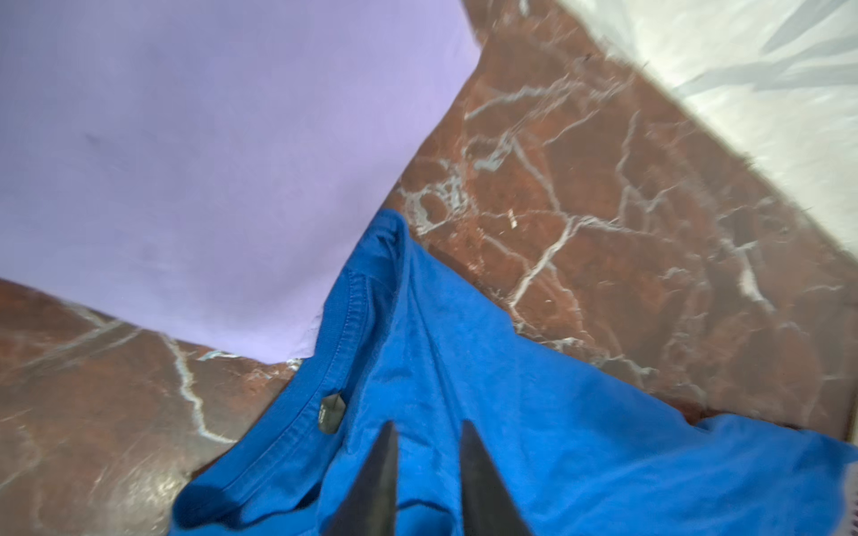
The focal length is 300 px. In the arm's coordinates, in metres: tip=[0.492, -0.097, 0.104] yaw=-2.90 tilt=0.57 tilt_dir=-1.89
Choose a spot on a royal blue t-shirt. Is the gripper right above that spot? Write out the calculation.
Royal blue t-shirt: pixel (606, 466)
Spot straight below the gripper: (380, 369)
Gap right in the picture ≈ 0.173 m
Gap up in the picture ≈ -0.090 m
Picture right, in the arm's axes = (cos(yaw), sin(yaw)) = (cos(-2.90), sin(-2.90)) = (-0.971, -0.239)
Picture up, in the arm's axes = (-sin(yaw), cos(yaw)) = (0.239, -0.971)
Move = gap right × picture right + gap up × picture up = 0.173 × (-0.971, -0.239) + (-0.090) × (0.239, -0.971) = (-0.189, 0.046) m
Goal = tip + move = (0.492, -0.097) + (-0.189, 0.046) = (0.303, -0.051) m
Distance to move = √((-0.189)² + 0.046²) = 0.195 m
Lined up (within 0.02 m)? 0.195 ≥ 0.02, so no
